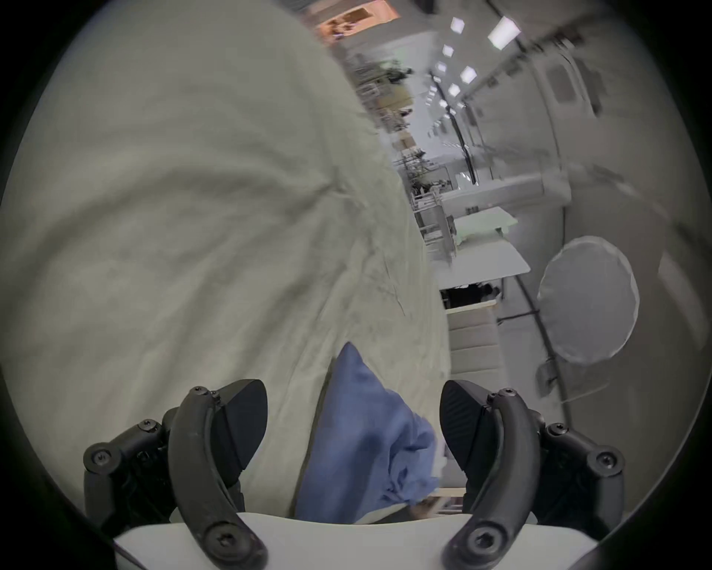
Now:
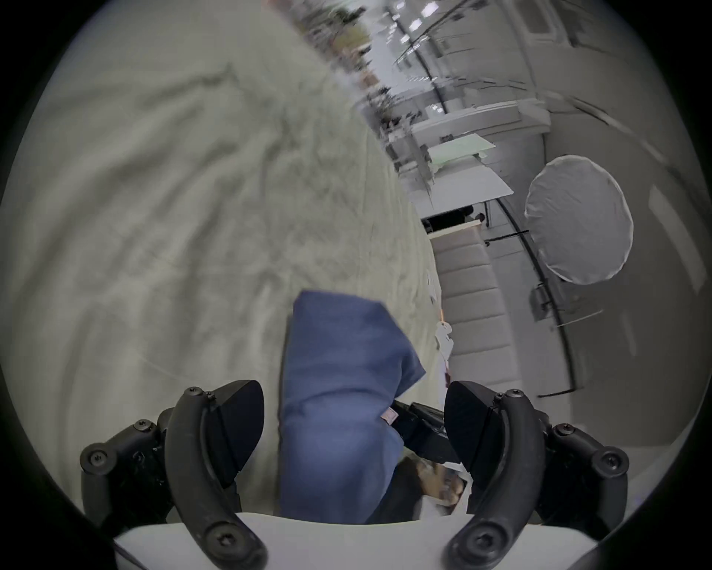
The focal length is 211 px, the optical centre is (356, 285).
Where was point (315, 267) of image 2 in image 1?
[382, 361]
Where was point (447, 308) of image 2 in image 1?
hidden
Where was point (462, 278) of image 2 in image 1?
[471, 356]
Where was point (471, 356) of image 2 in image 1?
hidden
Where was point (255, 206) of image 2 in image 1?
[360, 324]
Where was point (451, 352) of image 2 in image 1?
hidden
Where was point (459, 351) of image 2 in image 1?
hidden
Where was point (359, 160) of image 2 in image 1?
[406, 256]
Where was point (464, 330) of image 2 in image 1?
hidden
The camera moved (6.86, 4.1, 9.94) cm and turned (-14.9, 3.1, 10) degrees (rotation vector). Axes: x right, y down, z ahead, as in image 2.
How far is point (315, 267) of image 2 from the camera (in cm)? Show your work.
In image 1: (382, 361)
Lens distortion: small
Corrected for the turn = (382, 361) rotated by (14.9, -3.1, -10) degrees = (377, 299)
Parallax in x = 377 - 315 = 62 px
Pixels from centre = 377 - 356 = 21 px
Depth = (focal length · move right - pixels from centre · move ahead) / parallax = (211 · 6.86 - 21 · 9.94) / 62 = (1447.46 - 208.74) / 62 = 1238.72 / 62 = 20.0 cm
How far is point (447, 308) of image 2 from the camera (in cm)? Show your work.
In image 1: hidden, so can't triangulate
Depth ≈ 104.3 cm
